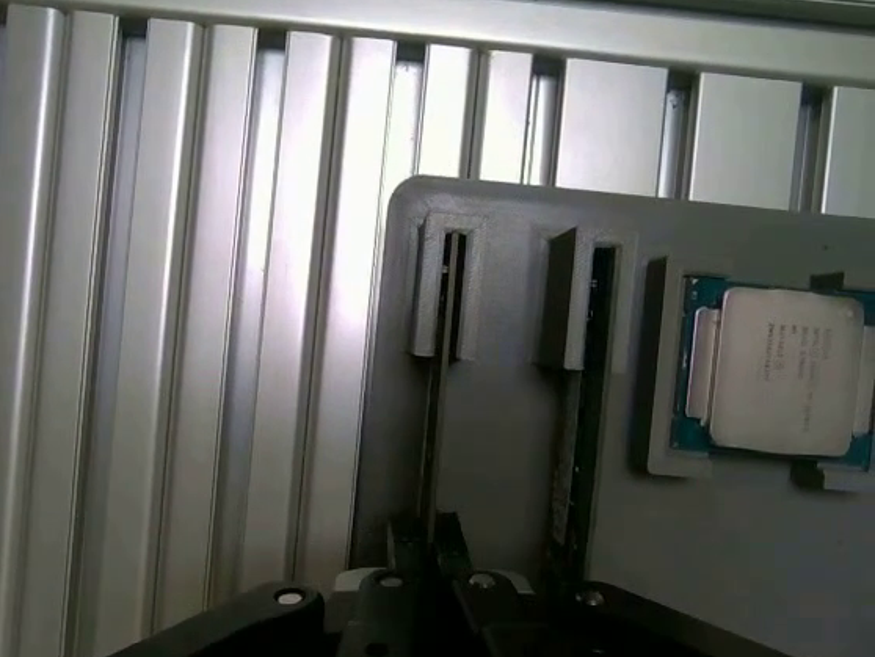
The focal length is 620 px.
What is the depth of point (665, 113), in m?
0.18
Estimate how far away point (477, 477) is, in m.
0.17
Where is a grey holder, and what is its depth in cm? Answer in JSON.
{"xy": [499, 438], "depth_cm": 17.0}
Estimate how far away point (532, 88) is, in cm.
17.9
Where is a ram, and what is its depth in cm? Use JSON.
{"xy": [433, 421], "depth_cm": 15.9}
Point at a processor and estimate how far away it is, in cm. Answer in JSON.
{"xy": [773, 372], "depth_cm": 15.7}
